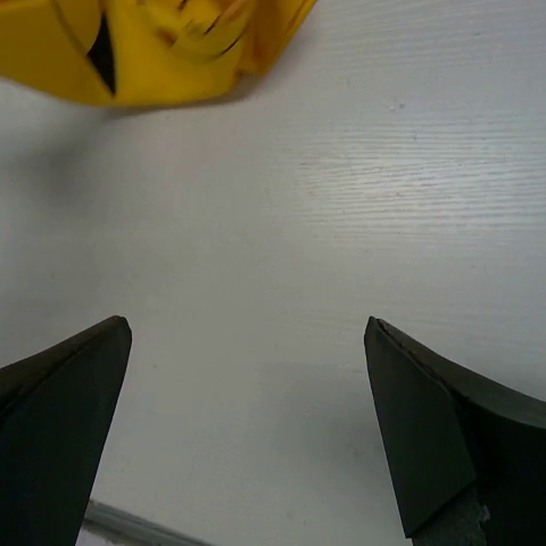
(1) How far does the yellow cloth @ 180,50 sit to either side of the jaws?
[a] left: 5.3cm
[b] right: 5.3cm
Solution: a
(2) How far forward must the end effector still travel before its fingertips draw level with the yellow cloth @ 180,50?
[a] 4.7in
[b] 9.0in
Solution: b
